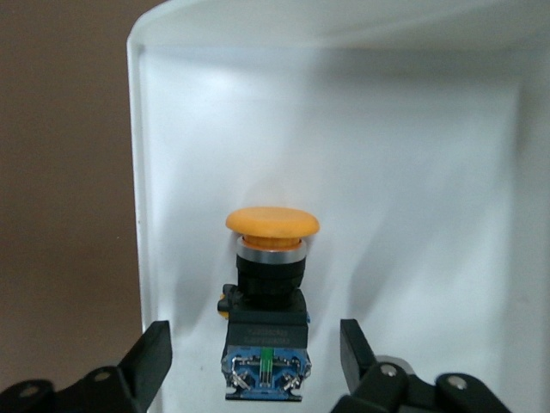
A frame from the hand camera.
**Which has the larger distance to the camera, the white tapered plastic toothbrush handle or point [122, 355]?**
no white tapered plastic toothbrush handle visible

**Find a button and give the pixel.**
[267, 303]

